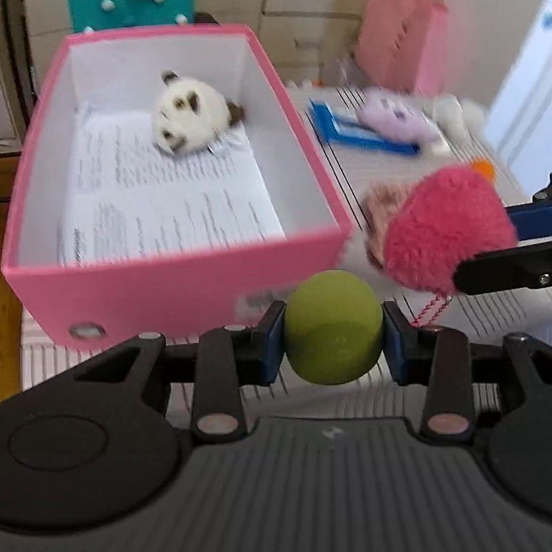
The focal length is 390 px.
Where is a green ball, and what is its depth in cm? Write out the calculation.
Pixel: (332, 315)
Opposite edges: (284, 327), (382, 327)
Span in pixels = 382 - 284 = 98 px
Actual span ≈ 3.4 cm
Depth = focal length · actual span / span in pixels = 390 · 3.4 / 98 = 13.5 cm
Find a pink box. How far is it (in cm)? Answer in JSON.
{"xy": [95, 305], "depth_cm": 19.1}
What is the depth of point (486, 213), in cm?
15.5
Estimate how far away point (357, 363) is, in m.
0.131
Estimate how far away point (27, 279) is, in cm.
15.4
